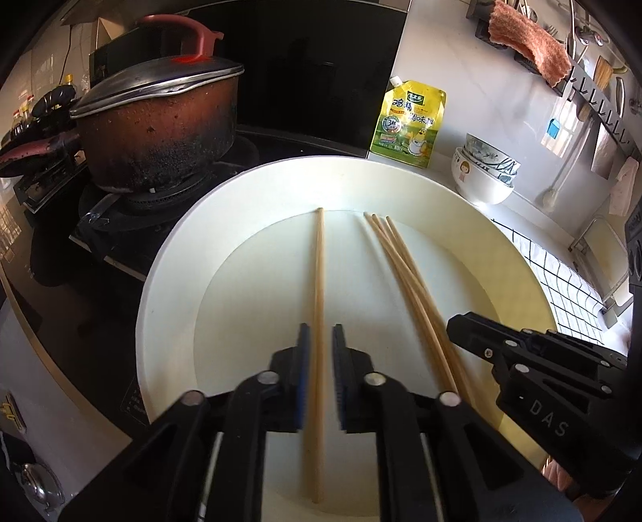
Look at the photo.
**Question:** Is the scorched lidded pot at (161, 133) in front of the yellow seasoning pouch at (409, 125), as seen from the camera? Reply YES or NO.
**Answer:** YES

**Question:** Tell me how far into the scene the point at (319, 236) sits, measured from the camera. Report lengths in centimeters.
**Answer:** 21.1 centimeters

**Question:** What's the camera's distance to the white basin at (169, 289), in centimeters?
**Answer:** 11.2 centimeters

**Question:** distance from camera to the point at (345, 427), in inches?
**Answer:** 2.5 inches

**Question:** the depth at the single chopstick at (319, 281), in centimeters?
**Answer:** 18.1 centimeters

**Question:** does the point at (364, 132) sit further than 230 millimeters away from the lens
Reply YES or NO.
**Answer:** YES

